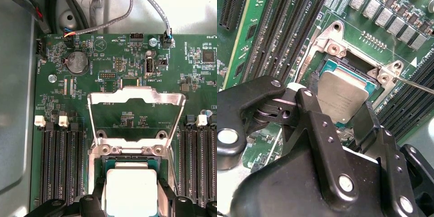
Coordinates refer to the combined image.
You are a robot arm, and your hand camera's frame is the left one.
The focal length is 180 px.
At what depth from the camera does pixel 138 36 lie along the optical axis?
16.6 cm

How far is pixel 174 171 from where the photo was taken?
153 mm

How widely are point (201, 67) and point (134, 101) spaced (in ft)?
0.23

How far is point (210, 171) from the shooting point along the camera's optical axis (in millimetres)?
150

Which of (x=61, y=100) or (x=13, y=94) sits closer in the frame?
(x=13, y=94)

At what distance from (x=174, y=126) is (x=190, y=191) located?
0.189 ft

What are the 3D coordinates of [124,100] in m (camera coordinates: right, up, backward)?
(0.015, 0.007, -0.165)

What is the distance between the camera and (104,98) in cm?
16.2

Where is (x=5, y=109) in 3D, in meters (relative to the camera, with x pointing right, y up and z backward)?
(-0.075, -0.001, -0.134)

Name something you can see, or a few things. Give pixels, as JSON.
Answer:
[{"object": "square window", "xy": [168, 99]}]

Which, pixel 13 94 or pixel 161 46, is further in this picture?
pixel 161 46

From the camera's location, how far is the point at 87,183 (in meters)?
0.16

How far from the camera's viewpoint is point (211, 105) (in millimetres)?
159

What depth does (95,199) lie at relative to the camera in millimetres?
107

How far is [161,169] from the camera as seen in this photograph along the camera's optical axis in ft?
0.51

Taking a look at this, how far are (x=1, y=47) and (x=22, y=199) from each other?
123 mm

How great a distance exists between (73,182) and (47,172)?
0.03 m
